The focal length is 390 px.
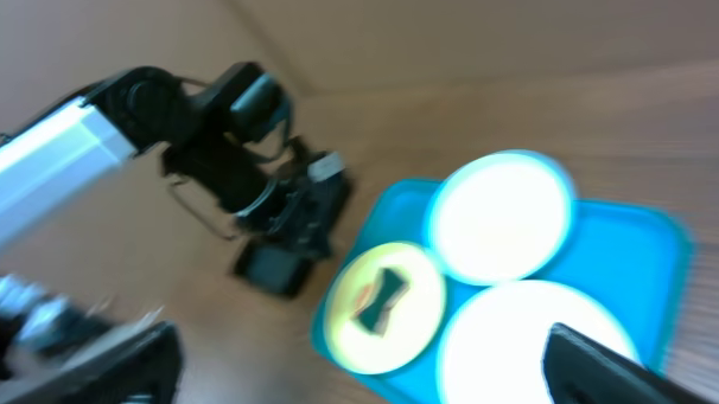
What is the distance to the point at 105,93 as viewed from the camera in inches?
11.77

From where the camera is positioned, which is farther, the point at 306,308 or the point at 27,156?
the point at 306,308

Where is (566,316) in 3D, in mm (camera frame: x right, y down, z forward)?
(215, 119, 396)

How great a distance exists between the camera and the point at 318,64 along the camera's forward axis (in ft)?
3.23

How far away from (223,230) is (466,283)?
69.3cm

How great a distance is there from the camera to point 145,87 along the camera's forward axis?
0.31m

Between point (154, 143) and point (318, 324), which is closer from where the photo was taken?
point (154, 143)

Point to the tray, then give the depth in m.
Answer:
[643,245], 0.398 m

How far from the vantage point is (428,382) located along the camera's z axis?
1.488 feet

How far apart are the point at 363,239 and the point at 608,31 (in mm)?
465

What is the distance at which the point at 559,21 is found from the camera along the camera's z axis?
1.771 feet

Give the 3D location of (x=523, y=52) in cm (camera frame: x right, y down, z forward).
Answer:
(26.5, -24.1, 61.5)

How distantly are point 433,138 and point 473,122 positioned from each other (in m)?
0.08

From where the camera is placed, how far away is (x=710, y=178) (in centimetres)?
39.9

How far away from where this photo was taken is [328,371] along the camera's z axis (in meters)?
0.55

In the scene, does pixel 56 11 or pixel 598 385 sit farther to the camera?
pixel 56 11

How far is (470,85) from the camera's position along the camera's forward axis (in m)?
0.72

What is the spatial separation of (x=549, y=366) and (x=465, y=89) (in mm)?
704
